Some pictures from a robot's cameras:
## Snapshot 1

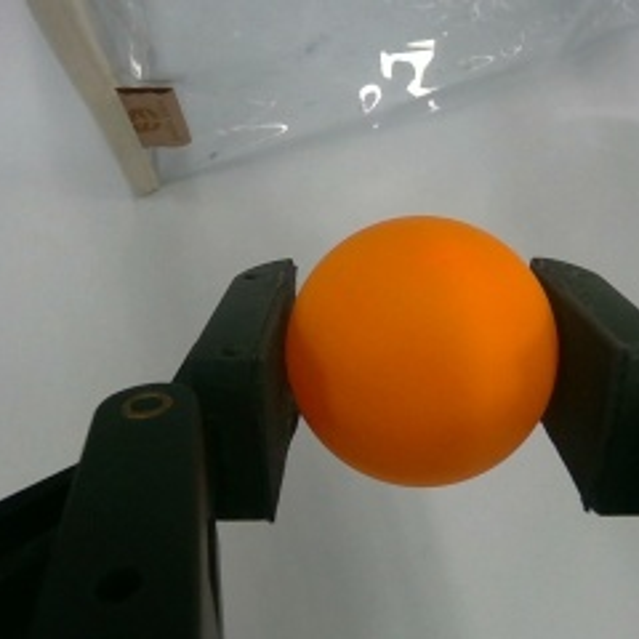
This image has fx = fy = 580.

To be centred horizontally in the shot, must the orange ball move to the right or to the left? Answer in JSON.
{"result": "left"}
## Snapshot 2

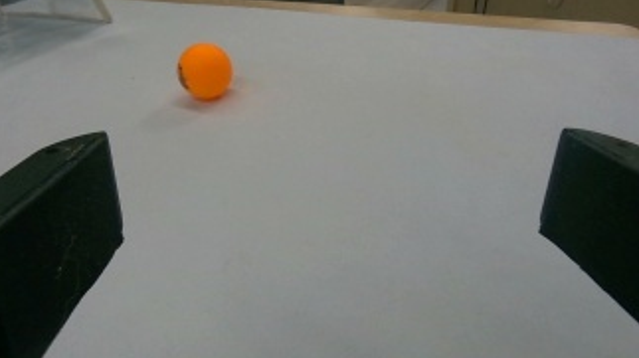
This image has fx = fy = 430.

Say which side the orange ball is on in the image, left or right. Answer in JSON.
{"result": "left"}
